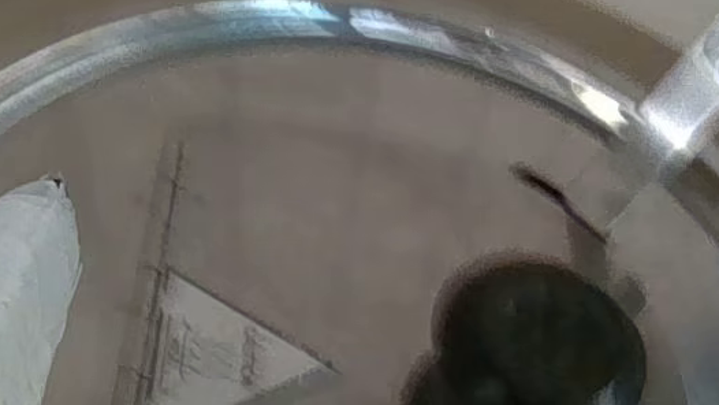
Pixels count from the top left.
Estimate the distance between the camera and the surface at column 198, row 86. Measure in cm. Digits only.
24.3

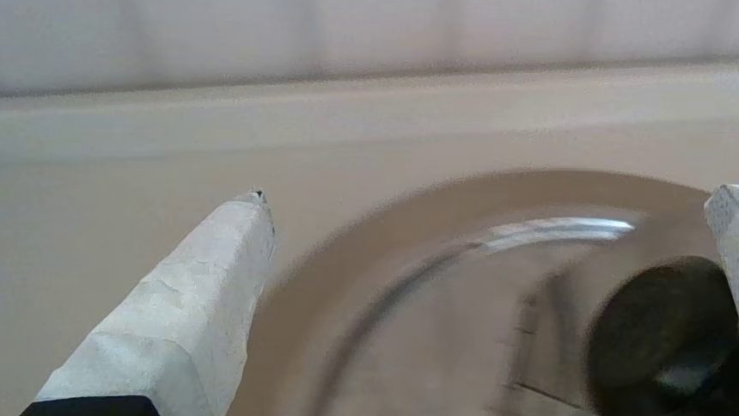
Estimate the distance between the camera and the surface at column 306, row 405. Measure in cm. Digits only.
19.1

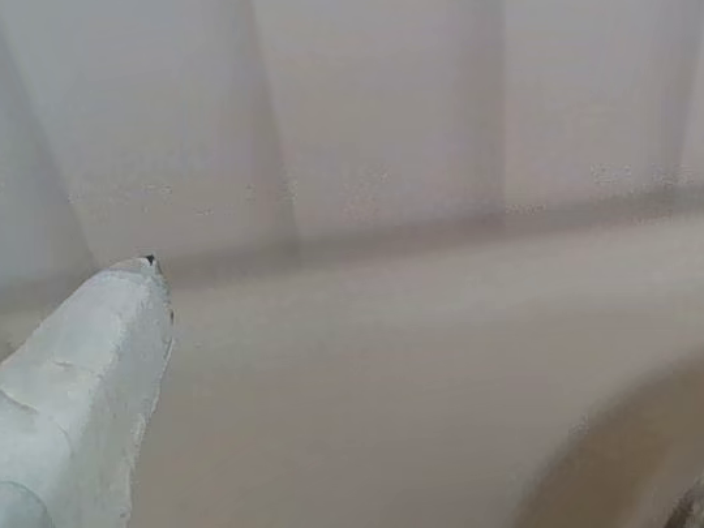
Estimate the distance between the camera and the surface at column 458, row 198. Measure in cm. Digits only.
35.0

